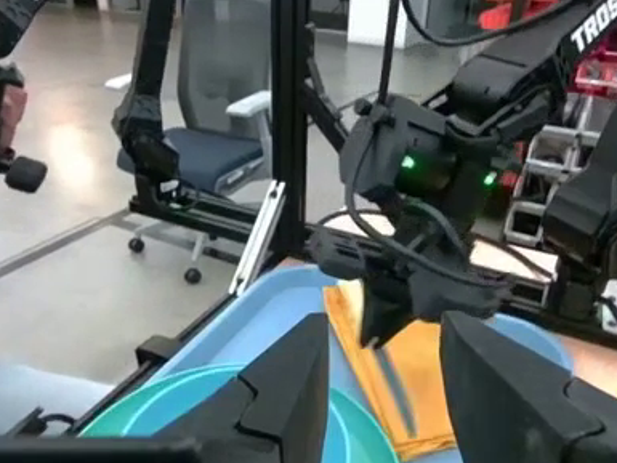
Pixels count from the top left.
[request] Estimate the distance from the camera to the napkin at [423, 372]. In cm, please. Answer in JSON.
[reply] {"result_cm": 50.2}
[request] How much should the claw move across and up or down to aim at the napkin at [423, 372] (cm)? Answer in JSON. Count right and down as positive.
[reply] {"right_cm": 7.8, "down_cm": 23.9}
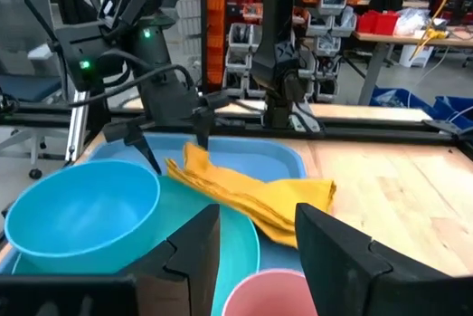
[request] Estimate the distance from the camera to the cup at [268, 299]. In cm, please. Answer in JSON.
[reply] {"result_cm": 21.9}
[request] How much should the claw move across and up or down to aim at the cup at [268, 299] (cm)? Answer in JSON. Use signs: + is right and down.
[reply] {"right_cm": 1.9, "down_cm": 11.6}
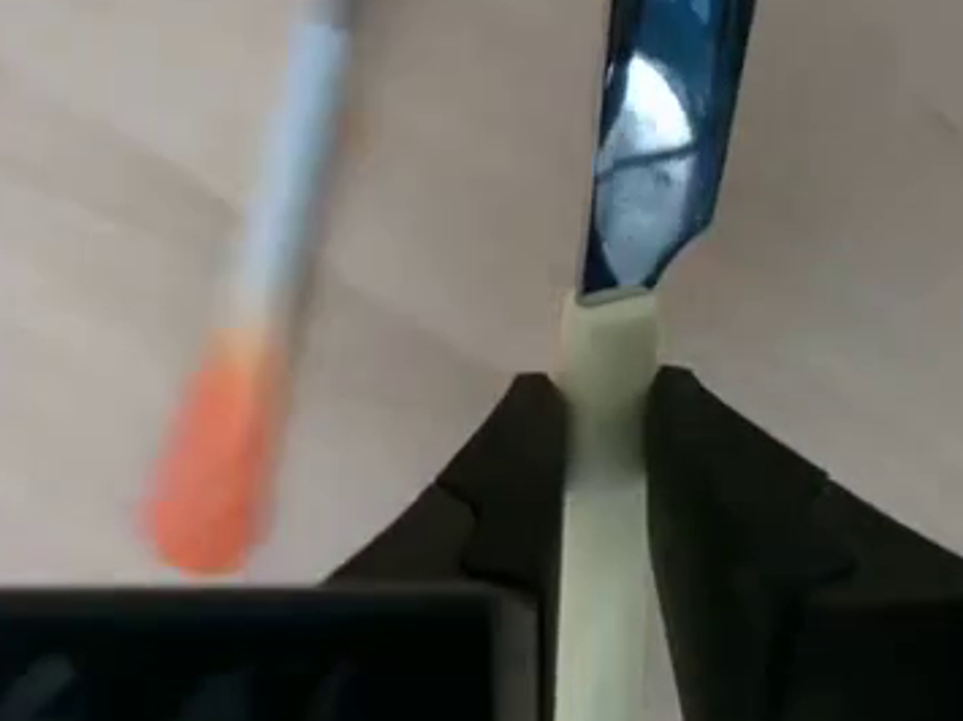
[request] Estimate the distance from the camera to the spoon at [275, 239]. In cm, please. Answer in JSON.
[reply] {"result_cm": 13.0}
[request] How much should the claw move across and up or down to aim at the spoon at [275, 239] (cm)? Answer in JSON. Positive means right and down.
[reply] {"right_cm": -4.5, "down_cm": -1.2}
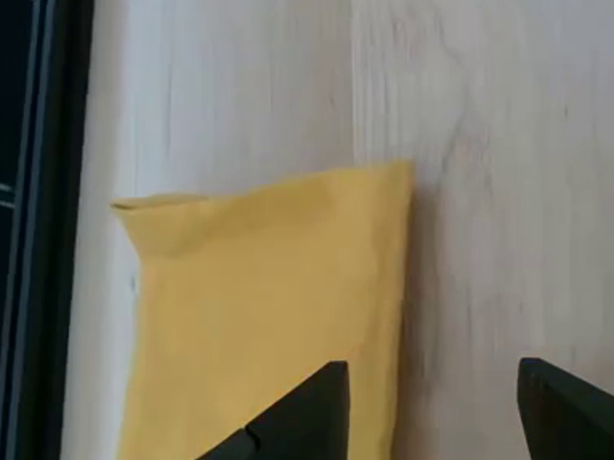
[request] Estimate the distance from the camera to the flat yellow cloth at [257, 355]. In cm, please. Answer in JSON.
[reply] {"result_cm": 15.9}
